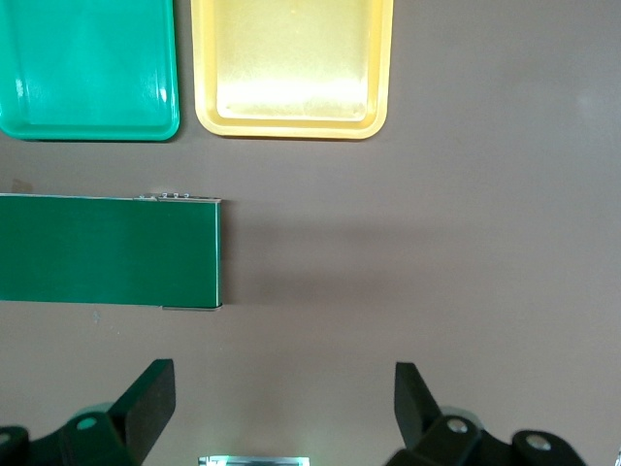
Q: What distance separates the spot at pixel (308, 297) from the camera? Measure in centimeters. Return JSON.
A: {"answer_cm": 60.1}
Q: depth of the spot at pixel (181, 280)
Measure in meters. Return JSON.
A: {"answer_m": 0.524}
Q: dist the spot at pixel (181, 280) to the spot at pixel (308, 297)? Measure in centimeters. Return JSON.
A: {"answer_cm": 19.5}
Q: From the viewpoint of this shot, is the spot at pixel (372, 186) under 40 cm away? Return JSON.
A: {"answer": false}
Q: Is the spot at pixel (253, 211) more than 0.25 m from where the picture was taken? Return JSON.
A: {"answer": true}
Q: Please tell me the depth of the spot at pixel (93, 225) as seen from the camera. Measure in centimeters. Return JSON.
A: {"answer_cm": 50.3}
